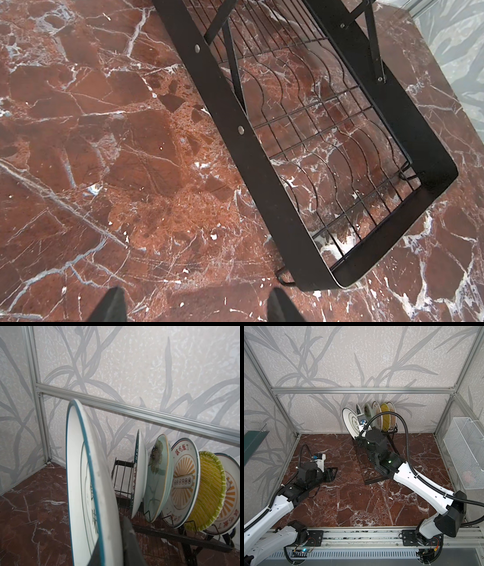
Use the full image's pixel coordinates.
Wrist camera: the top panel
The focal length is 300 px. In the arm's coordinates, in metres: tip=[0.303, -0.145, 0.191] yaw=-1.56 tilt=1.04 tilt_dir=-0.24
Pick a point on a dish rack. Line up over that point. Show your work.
Dish rack: pixel (238, 148)
Spot straight below the gripper: (114, 314)
Error right in the picture ≈ 0.097 m
Error up in the picture ≈ 0.137 m
Picture right, in the arm's axes = (cos(yaw), sin(yaw)) = (cos(-1.56), sin(-1.56)) = (0.011, -1.000)
Picture up, in the arm's axes = (-sin(yaw), cos(yaw)) = (1.000, 0.011)
Move = error right × picture right + error up × picture up = 0.097 × (0.011, -1.000) + 0.137 × (1.000, 0.011) = (0.138, -0.095) m
Target = tip + move = (0.303, -0.145) + (0.138, -0.095) = (0.441, -0.240) m
Distance to move = √(0.138² + (-0.095)²) = 0.168 m
Lined up before moving (within 0.02 m)? 0.168 ≥ 0.02, so no
